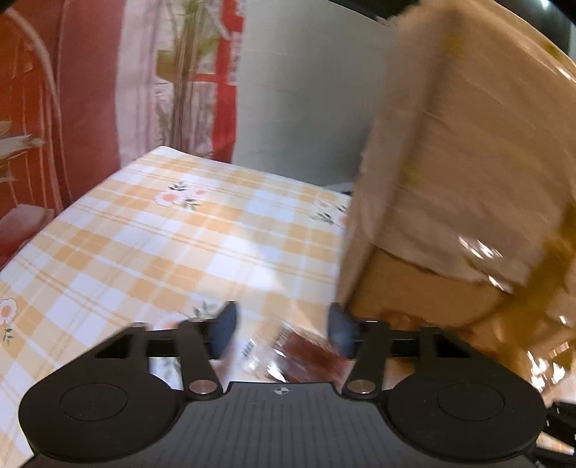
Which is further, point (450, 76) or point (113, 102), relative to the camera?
point (113, 102)

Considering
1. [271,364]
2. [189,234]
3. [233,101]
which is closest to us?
[271,364]

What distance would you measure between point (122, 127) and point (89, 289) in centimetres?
29.2

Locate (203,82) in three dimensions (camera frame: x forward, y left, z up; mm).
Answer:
(480, 165, 341)

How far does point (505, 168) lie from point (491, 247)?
0.041 m

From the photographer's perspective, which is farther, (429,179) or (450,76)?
(429,179)

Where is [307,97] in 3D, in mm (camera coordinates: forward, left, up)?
(1046, -111, 638)

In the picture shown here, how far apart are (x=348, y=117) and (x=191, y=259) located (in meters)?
1.271

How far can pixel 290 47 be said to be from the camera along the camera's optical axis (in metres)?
0.856

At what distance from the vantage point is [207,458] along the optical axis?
1.50 inches

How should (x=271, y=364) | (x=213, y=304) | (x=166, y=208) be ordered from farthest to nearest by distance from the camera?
(x=166, y=208) > (x=213, y=304) > (x=271, y=364)

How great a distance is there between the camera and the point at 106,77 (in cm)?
26.1

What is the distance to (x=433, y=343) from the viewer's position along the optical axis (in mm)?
76

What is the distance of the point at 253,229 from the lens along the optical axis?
272 mm

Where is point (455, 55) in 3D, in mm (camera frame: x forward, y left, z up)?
(67, -66, 71)

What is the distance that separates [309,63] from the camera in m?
0.944

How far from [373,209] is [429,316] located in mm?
74

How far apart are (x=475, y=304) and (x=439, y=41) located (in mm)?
139

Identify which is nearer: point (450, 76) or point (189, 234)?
point (450, 76)

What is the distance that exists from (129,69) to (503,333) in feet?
1.683

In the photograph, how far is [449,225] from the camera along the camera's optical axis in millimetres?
107

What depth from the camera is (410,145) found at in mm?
98

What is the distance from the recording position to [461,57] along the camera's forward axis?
6.6 cm
